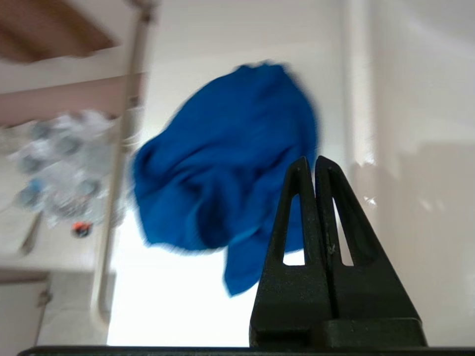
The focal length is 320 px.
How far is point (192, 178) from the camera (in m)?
0.24
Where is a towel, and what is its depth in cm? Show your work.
Position in the image: (223, 168)
Endpoints: (182, 248), (269, 64)
Apparent span = √((269 - 182)² + (248 - 64)²) = 204 px
Physical span ≈ 16.3 cm
Depth = focal length × physical span / apparent span = 320 × 16.3 / 204 = 25.6 cm
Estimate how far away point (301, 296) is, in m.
0.08
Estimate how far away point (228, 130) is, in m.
0.24
